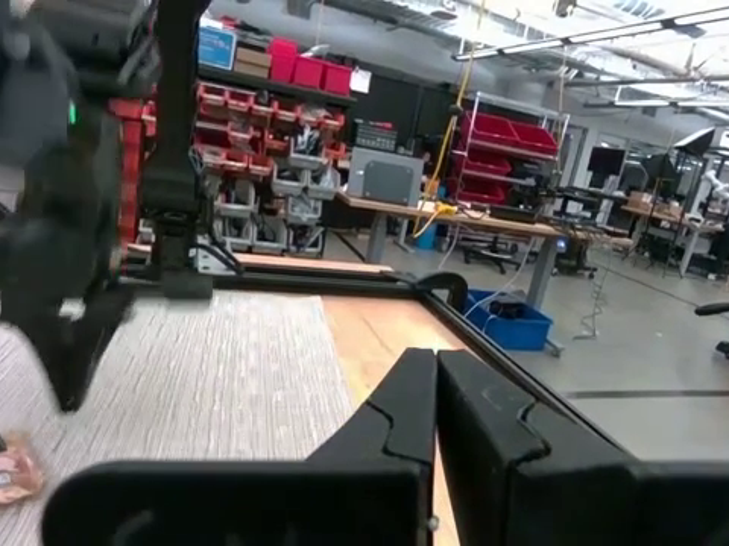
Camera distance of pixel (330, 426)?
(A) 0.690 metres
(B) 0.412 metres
B
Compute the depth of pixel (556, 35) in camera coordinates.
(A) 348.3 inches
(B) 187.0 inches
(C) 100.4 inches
B
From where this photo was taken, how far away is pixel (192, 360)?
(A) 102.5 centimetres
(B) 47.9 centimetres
B
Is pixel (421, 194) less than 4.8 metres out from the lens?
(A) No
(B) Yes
B
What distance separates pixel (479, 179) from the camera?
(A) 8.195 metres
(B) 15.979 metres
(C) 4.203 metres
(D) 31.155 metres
C
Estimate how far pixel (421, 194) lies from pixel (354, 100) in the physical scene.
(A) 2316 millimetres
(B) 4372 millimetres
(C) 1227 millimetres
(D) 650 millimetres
D
